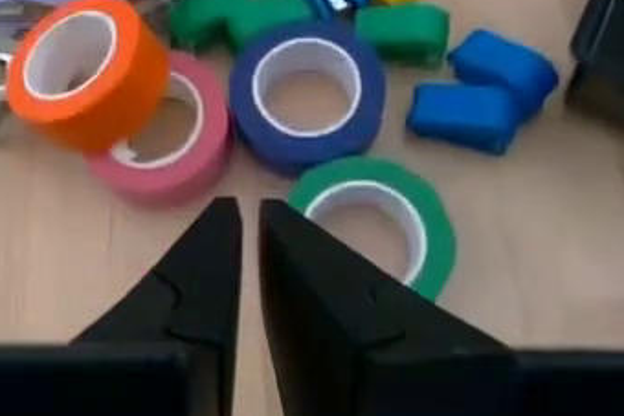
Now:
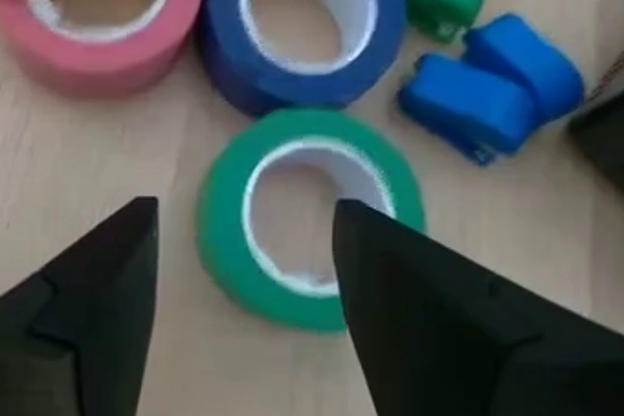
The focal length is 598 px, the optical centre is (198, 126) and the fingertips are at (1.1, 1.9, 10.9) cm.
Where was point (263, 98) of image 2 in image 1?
[293, 165]
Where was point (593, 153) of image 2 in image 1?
[595, 111]
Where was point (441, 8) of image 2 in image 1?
[417, 47]
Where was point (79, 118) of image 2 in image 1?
[172, 219]
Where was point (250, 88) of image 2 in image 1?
[281, 162]
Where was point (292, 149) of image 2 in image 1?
[324, 196]
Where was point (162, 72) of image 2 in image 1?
[219, 168]
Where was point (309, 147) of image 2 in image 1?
[337, 190]
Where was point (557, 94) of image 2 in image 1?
[532, 83]
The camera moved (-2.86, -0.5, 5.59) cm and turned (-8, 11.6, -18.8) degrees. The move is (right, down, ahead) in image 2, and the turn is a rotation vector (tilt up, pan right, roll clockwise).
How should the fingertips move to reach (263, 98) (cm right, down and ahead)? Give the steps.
Same point in image 1: (293, 165)
Lens distortion: small
Without the rotation = (293, 165) rotated by (8, -11.6, 18.8) degrees = (169, 91)
Shift in x = 169 - 263 = -94 px
Pixels from centre = 169 - 198 = -29 px
Depth = (focal length * move right - pixels from centre * move ahead) / shift = (598 * (-2.86) - (-29) * 5.59) / (-94) = (-1710.28 - (-162.11)) / (-94) = -1548.17 / (-94) = 16.5 cm
Right of the camera = (x - centre x) * depth / focal length = (263 - 198) * 16.5 / 598 = 1.8 cm
Down from the camera = (y - centre y) * depth / focal length = (98 - 126) * 16.5 / 598 = -0.8 cm
Offset = (right, down, depth) - fingertips = (1.8, -0.8, 16.5) - (1.1, 1.9, 10.9) = (0.7, -2.7, 5.6) cm
Is that point where the fingertips would close? no
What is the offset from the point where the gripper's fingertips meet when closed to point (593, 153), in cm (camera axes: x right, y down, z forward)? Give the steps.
Same point in image 1: (595, 111)
Lens distortion: small
Without the rotation = (595, 111) rotated by (8, -11.6, 18.8) degrees = (439, 132)
Shift in x = 439 - 593 = -154 px
Pixels from centre = 439 - 198 = 241 px
Depth = (focal length * move right - pixels from centre * move ahead) / shift = (598 * (-2.86) - 241 * 5.59) / (-154) = (-1710.28 - 1347.19) / (-154) = -3057.47 / (-154) = 19.9 cm
Right of the camera: about 13.3 cm
Down from the camera: about 0.9 cm
Offset = (right, down, depth) - fingertips = (13.3, 0.9, 19.9) - (1.1, 1.9, 10.9) = (12.2, -1.0, 9.0) cm
Is that point where the fingertips would close? no
